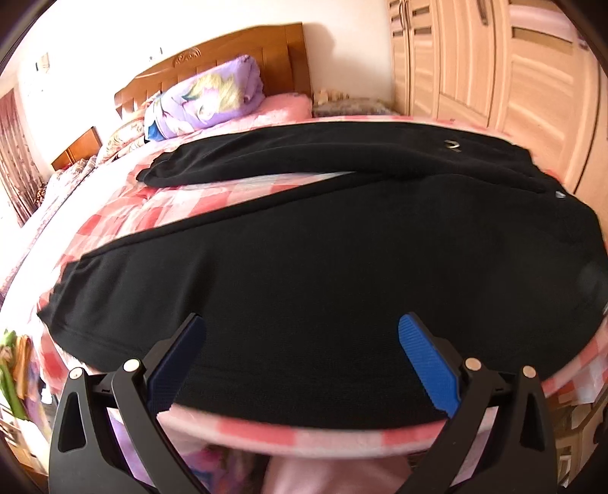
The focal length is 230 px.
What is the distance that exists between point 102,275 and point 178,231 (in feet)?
0.416

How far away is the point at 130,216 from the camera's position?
33.1 centimetres

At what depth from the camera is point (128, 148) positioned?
117.7 cm

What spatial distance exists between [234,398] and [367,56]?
6.343 ft

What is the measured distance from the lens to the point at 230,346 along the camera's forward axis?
153 millimetres

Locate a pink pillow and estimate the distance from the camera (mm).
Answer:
(289,105), 1092 mm

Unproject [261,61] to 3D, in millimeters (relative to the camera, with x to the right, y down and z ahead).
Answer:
(-280, -1296, 1208)

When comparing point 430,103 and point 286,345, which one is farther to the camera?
point 430,103

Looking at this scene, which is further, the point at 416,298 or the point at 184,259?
the point at 184,259

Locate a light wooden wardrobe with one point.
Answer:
[494, 76]

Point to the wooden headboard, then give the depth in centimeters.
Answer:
[273,54], 117.3 centimeters

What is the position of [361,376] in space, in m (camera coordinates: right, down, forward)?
(0.037, 0.079, 0.128)

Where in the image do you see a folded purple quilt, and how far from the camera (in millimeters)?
(213, 97), 960 millimeters

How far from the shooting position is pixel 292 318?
0.534 feet

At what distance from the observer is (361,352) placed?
138 mm

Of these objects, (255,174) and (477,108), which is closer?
(255,174)

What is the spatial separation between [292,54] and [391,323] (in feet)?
5.712

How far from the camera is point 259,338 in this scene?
155 millimetres

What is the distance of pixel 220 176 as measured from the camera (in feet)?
1.054

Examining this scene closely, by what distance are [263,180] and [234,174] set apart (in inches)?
1.93

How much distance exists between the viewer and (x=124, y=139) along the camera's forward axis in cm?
115.3
